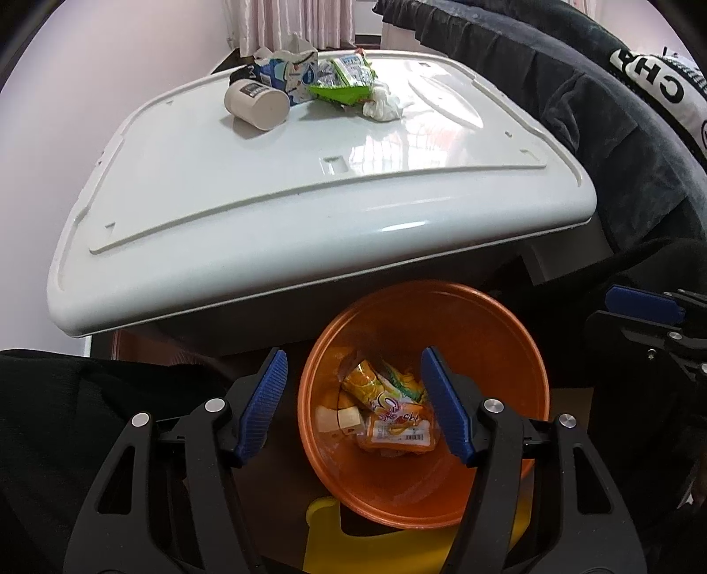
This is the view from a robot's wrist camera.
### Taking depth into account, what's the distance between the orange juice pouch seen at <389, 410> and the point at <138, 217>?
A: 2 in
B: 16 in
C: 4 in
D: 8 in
B

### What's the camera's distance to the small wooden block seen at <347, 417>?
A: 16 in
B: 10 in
A

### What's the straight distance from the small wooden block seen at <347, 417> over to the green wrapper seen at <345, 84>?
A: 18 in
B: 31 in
A

